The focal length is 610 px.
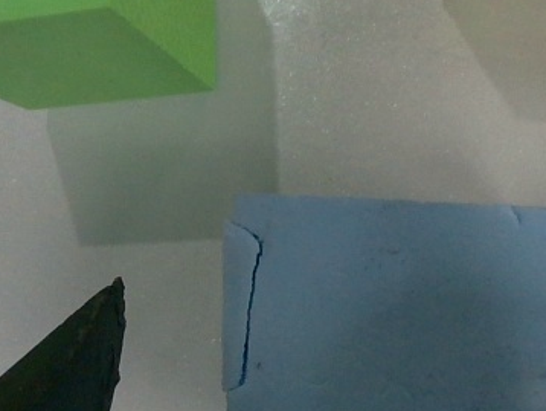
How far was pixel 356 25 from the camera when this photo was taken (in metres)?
0.17

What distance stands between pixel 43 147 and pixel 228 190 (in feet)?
0.21

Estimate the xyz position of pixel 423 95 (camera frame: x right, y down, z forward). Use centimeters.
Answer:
(4.3, -3.1, 16.9)

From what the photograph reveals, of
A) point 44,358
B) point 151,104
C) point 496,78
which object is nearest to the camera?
point 44,358

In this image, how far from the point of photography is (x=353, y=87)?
17.4cm

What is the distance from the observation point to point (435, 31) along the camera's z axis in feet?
0.56

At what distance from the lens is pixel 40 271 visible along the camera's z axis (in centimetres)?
19.1

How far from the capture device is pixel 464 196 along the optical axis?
0.537 ft

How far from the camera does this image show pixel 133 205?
0.610ft

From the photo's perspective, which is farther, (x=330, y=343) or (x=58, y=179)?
(x=58, y=179)

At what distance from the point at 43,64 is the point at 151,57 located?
0.090 ft

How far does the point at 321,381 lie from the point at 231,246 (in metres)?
0.03

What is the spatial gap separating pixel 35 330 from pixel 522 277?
14.8 centimetres

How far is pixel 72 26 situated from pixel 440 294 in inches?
3.64

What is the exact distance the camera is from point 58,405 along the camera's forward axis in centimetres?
8.2

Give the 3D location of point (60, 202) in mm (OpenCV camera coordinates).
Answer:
(-66, -1, 192)

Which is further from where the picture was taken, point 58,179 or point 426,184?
point 58,179

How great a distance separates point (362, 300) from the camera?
0.10 m

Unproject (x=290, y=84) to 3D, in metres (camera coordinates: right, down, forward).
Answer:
(0.005, -0.036, 0.178)

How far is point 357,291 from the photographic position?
0.10 meters

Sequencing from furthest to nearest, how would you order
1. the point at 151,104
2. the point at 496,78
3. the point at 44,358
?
the point at 151,104 → the point at 496,78 → the point at 44,358

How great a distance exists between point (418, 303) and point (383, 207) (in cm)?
1.6

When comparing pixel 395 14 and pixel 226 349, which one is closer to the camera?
pixel 226 349
